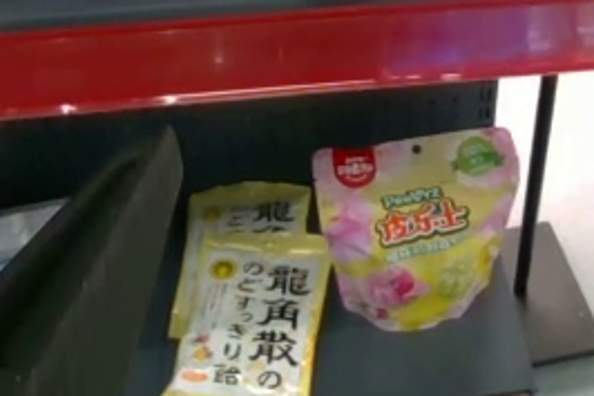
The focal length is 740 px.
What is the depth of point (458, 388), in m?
0.683
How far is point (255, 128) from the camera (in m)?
0.793
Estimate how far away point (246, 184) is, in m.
0.832
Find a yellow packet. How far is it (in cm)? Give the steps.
Pixel: (248, 345)
Opposite edges: (195, 314), (319, 333)
Span in the image = √((319 − 195)² + (333 − 314)²) = 125 px
Real span ≈ 12.0 cm
Depth = focal length × real span ÷ span in the image = 740 × 12.0 ÷ 125 = 71.0 cm
